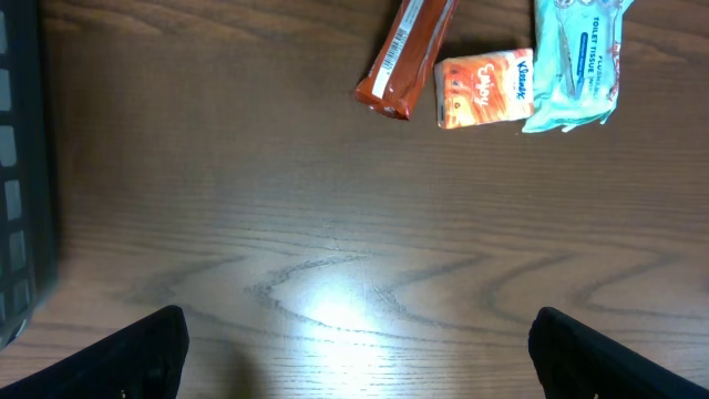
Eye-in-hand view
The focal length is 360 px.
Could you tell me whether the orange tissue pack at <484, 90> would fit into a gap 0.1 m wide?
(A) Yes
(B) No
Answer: (A)
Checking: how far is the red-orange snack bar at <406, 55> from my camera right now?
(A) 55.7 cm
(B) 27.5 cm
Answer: (B)
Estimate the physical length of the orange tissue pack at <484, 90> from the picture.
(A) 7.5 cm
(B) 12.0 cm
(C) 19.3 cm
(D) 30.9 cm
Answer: (A)
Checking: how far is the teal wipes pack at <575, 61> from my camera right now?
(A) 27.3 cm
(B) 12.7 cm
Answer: (A)
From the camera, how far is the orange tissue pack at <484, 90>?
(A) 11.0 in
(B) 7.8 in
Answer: (A)
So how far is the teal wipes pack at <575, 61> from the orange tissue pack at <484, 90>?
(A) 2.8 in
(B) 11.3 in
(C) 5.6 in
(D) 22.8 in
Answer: (A)
